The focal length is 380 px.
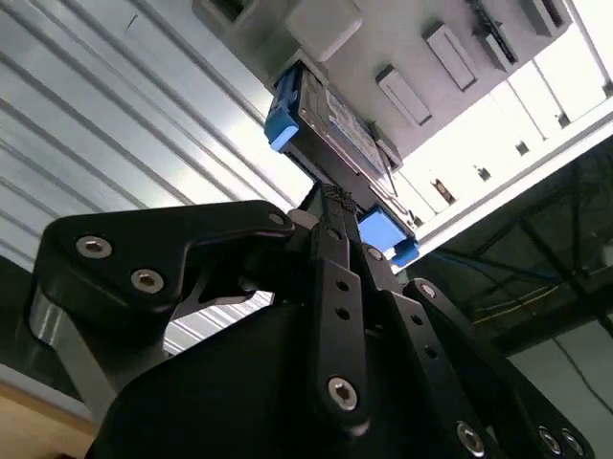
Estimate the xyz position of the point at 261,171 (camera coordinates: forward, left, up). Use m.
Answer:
(0.376, 0.043, 0.056)

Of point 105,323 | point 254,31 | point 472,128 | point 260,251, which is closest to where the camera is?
point 105,323

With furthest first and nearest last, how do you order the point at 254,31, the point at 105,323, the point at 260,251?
the point at 254,31 > the point at 260,251 > the point at 105,323

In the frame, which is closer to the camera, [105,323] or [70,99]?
[105,323]

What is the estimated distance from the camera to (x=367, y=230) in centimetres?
21.9

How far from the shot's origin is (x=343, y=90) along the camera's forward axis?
322 millimetres

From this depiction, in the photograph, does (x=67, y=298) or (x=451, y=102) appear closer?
(x=67, y=298)

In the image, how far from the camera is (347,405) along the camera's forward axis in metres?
0.062

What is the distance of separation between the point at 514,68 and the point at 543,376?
177.5 cm

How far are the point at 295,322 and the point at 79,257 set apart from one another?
4.5 centimetres

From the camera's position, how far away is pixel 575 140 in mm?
352

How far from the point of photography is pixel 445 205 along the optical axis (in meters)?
0.393

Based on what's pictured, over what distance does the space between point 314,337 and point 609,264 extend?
181.5cm

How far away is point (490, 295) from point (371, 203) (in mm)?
1524

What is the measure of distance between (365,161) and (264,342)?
17.0 cm

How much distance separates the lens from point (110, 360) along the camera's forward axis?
6.5cm

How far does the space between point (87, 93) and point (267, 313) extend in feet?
1.121

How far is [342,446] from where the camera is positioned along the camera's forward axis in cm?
5.9

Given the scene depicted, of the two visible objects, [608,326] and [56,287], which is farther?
[608,326]

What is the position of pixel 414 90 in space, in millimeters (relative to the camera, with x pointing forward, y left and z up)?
(318, -92, 116)

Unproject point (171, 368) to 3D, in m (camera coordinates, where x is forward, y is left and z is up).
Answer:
(0.063, 0.022, -0.024)

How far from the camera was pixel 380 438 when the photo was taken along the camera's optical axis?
6.5 cm

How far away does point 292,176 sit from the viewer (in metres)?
0.378
